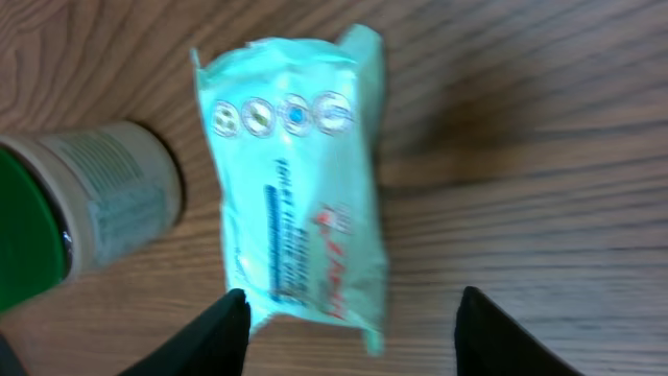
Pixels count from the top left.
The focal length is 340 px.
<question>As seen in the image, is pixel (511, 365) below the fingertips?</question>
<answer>Yes.</answer>
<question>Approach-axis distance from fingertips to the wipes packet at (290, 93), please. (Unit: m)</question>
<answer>Approx. 0.047 m.</answer>
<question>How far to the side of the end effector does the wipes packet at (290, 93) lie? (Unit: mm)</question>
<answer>Left 14 mm.</answer>
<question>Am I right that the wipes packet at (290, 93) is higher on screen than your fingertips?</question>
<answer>Yes.</answer>
